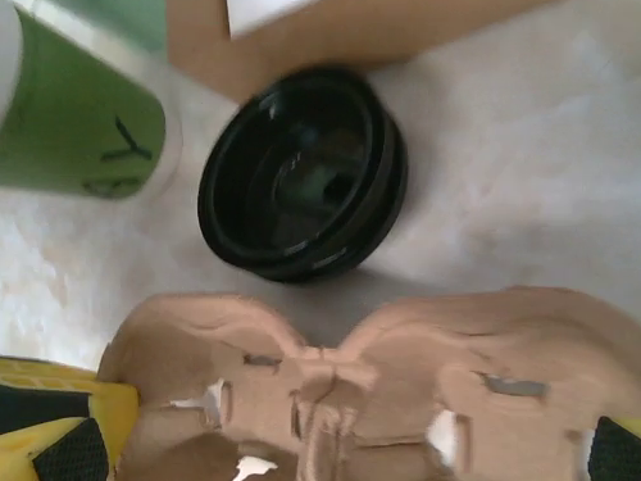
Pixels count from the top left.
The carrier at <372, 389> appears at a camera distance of 156mm.
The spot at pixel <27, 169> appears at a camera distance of 230mm.
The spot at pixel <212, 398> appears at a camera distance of 226mm.
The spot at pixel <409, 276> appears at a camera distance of 203mm.
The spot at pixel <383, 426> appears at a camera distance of 160mm.
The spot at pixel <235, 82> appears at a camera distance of 227mm.
